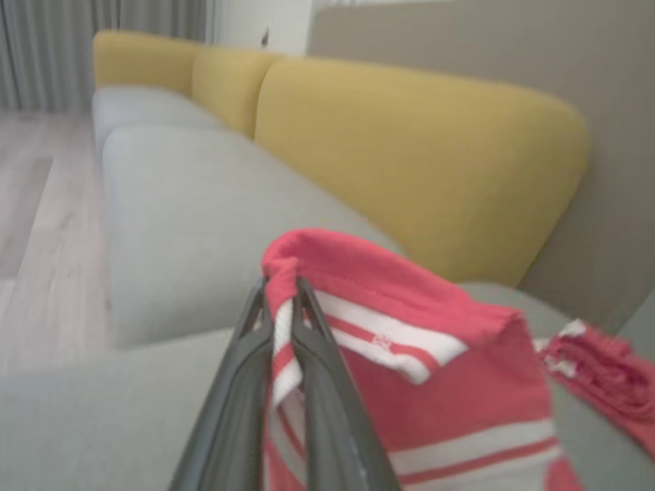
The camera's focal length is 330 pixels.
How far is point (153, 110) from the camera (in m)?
1.520
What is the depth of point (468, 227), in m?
0.646
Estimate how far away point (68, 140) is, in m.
2.149
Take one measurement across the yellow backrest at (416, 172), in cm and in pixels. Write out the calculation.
Real size ≈ 41.6 cm
Endpoints: (404, 249), (432, 73)
Size in the image = √((432 - 404)² + (249 - 73)²) = 178 px
